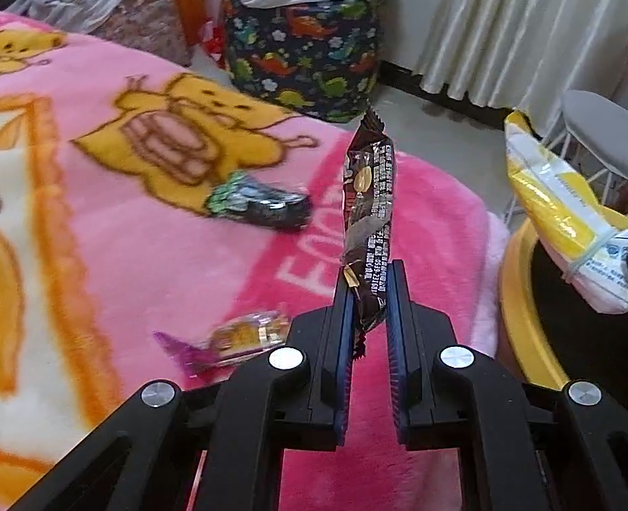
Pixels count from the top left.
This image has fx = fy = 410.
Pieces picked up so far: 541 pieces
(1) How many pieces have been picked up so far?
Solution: 541 pieces
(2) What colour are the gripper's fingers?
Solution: Black
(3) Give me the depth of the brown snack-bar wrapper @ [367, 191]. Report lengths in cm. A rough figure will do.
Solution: 12
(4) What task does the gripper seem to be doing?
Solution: Picking up wrappers
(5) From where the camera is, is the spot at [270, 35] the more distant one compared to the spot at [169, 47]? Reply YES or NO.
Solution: NO.
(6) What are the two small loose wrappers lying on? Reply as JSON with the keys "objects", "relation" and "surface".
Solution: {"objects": "two small wrappers", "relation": "on", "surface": "pink cartoon blanket"}
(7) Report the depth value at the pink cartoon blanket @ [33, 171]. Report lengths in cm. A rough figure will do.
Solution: 28
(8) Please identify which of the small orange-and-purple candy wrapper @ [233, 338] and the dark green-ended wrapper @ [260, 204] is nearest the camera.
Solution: small orange-and-purple candy wrapper
